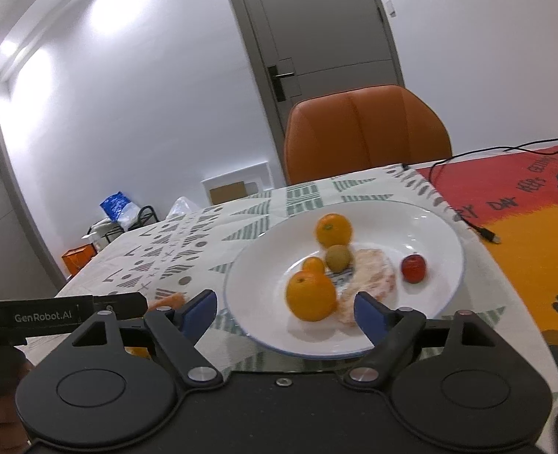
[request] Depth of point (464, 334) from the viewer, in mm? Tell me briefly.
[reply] Seen from the camera, point (464, 334) lies at a depth of 71 mm.
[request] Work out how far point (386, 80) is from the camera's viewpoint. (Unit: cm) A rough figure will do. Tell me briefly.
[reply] The distance from the camera to point (386, 80) is 140 cm.
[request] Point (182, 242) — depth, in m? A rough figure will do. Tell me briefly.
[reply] The range from the camera to point (182, 242) is 0.43 m.
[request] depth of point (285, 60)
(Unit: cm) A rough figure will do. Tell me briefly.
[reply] The depth of point (285, 60) is 141 cm.
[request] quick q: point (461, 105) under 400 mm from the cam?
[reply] no
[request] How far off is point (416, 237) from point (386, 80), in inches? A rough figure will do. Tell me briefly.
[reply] The estimated distance from point (416, 237) to point (386, 80) is 61 in.
